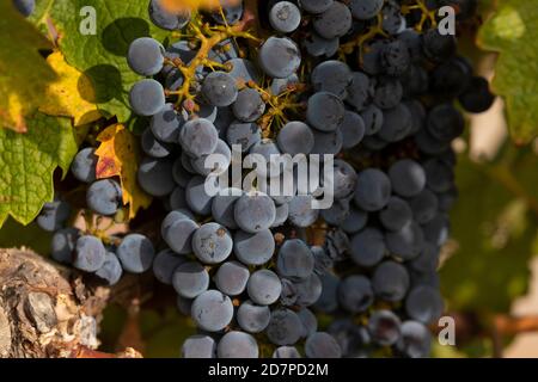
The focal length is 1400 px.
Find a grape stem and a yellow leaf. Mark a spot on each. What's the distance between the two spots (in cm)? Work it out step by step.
Grape stem: at (203, 51), depth ≈ 43.8 cm
Yellow leaf: at (121, 165), depth ≈ 46.3 cm
Offset in the image plane ≈ 4.5 cm
Depth offset = 46.3 − 43.8 = 2.5 cm
Straight-line distance = √(offset in the image plane² + depth offset²) = √(4.5² + 2.5²) = 5.1 cm
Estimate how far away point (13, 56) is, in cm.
42.9
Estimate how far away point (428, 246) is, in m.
0.518
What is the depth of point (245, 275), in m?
0.455
